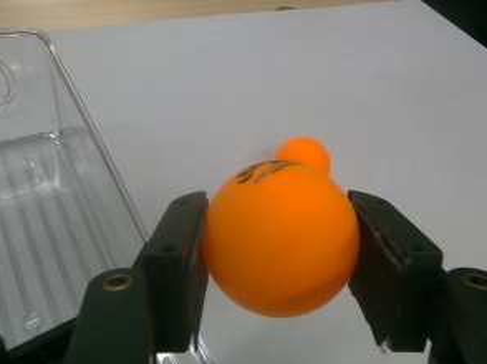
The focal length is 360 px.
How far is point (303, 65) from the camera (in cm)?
37.1
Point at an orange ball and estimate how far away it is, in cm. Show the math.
Position in the image: (280, 249)
Edges: (247, 168), (316, 308)
Size in the image = √((316 − 247)² + (308 − 168)²) = 156 px
Actual size ≈ 3.4 cm
Distance = focal length × actual size / size in the image = 360 × 3.4 / 156 = 7.8 cm
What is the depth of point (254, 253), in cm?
7.4
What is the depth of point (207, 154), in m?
0.267
